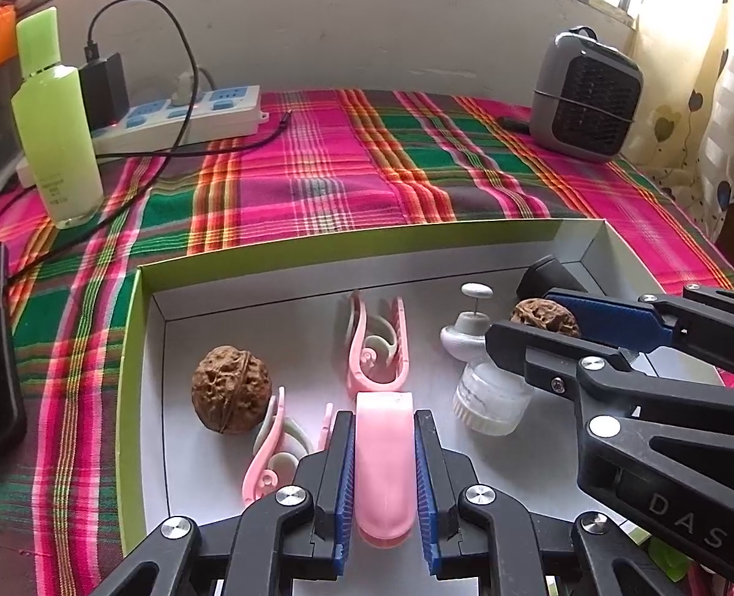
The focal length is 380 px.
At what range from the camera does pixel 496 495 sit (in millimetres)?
73

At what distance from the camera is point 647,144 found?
1.618 feet

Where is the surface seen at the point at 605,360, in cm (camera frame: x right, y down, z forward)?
(6.7, 1.7, 9.0)

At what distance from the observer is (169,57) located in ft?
1.178

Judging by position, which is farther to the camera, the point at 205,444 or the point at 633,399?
the point at 205,444

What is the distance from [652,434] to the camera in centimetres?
5.8

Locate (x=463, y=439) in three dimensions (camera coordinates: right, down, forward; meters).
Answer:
(0.036, 0.053, 0.132)

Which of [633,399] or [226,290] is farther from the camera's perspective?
[226,290]

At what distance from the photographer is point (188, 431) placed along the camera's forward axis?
12.3 cm

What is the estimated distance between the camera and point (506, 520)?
0.212ft

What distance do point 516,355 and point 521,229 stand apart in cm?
8.0

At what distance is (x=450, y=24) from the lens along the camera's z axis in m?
0.413

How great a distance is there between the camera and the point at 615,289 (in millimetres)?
185

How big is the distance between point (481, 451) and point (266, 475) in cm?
7.8

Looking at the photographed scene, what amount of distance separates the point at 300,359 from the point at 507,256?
0.118 metres

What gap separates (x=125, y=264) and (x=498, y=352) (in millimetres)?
192

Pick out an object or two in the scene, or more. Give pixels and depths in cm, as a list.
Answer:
- pink clip (382,461): 9.9 cm
